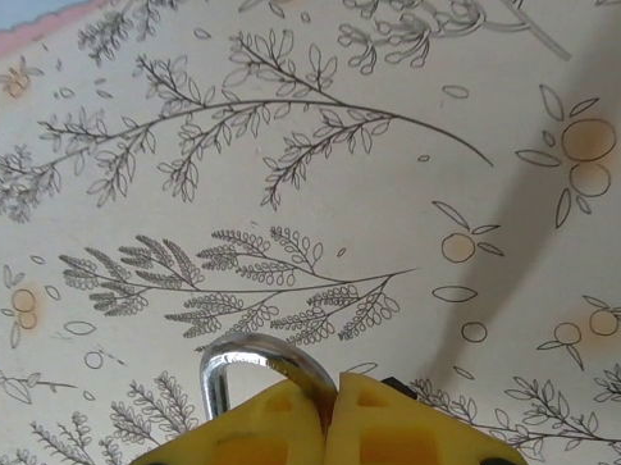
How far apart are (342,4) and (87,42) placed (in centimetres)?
8.3

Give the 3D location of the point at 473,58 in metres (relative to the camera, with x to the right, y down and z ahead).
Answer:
(0.043, -0.046, 0.131)

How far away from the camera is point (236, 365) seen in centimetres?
15.0

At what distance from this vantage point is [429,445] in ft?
0.232

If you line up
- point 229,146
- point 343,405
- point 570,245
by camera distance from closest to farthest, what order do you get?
1. point 343,405
2. point 570,245
3. point 229,146

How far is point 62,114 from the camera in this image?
0.531 feet

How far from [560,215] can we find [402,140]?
0.148 feet

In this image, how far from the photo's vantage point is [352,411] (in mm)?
77

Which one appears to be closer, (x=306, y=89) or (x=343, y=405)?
(x=343, y=405)

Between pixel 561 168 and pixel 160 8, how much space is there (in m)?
0.126

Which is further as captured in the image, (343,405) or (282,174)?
(282,174)

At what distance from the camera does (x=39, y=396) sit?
16.6 cm

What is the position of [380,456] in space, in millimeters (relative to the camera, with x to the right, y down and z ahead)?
(10, 33, 75)

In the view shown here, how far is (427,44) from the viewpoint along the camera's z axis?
0.438ft

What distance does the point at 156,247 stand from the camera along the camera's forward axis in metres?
0.155

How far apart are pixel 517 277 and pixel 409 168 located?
0.040 metres

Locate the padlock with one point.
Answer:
[246, 359]

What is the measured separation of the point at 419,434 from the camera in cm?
7.2

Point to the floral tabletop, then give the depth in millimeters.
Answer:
(442, 100), 133 millimeters
